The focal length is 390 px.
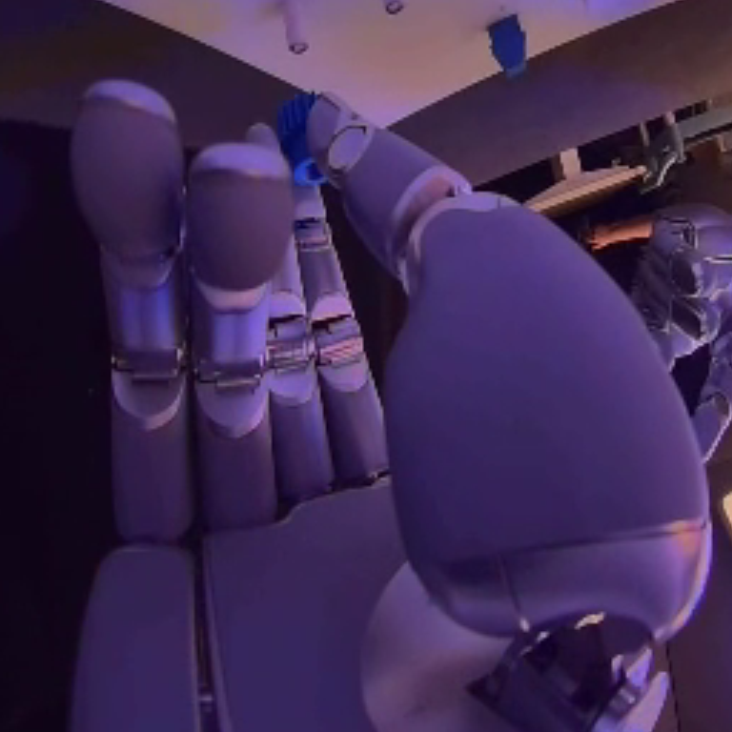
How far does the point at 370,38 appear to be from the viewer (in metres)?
0.160

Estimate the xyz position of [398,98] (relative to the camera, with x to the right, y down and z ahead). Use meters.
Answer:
(0.021, -0.145, 0.233)

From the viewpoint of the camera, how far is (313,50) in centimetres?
15.7

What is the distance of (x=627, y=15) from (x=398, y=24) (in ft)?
0.540

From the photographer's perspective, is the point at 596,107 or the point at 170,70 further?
the point at 596,107

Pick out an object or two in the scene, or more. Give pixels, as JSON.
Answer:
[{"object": "small blue peg", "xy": [298, 118]}]

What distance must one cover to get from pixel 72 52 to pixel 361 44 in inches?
5.34

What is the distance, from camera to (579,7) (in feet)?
0.513

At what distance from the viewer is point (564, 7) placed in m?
0.155

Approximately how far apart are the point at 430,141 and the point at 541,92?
11.5 cm

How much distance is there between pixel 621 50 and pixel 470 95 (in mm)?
134

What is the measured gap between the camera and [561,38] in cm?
19.0

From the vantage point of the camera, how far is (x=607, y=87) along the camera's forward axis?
292mm

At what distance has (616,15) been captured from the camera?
16.4cm

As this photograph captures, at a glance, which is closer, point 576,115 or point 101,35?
point 101,35

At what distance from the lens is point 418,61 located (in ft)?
0.630

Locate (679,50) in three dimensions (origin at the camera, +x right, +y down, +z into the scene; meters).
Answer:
(0.285, -0.215, 0.222)

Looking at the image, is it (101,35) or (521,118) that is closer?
(101,35)
